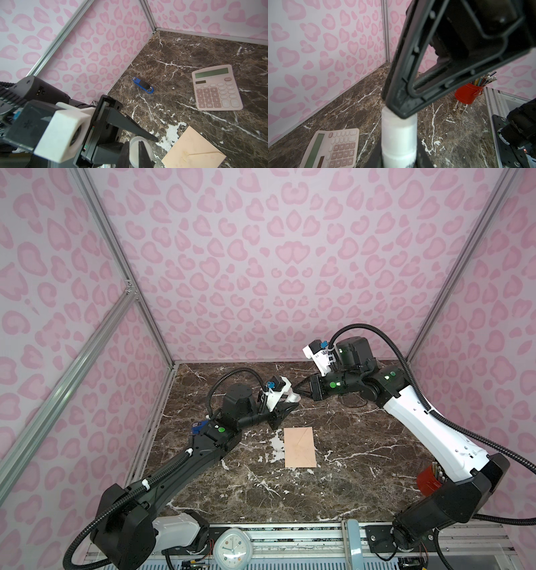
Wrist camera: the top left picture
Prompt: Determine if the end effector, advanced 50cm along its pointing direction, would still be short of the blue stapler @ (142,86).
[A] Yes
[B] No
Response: B

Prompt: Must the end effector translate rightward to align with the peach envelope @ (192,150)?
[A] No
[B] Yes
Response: B

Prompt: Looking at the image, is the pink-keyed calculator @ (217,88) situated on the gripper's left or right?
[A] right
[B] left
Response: A

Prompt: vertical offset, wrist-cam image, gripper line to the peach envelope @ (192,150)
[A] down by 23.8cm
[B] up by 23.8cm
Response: A

